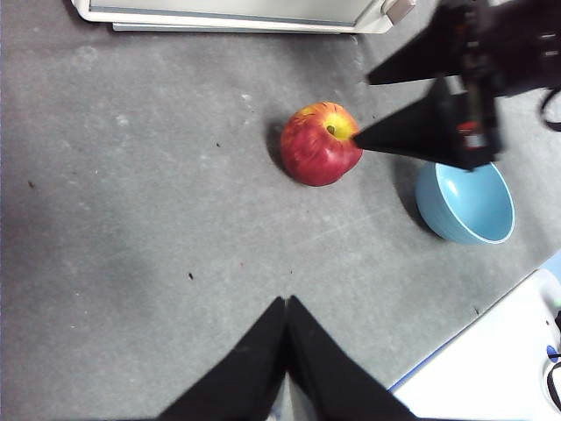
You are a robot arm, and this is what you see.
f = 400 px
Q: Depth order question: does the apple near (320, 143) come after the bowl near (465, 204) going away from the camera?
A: nope
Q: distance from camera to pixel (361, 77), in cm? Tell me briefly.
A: Pixel (361, 77) sits 50.7 centimetres from the camera.
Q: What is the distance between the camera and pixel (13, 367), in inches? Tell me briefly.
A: Pixel (13, 367) is at a depth of 9.1 inches.
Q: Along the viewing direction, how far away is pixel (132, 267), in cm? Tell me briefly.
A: Seen from the camera, pixel (132, 267) lies at a depth of 28.5 centimetres.
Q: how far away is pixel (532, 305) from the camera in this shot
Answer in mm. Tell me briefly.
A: From where the picture was taken, pixel (532, 305) is about 503 millimetres away.
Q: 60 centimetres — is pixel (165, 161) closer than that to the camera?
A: yep
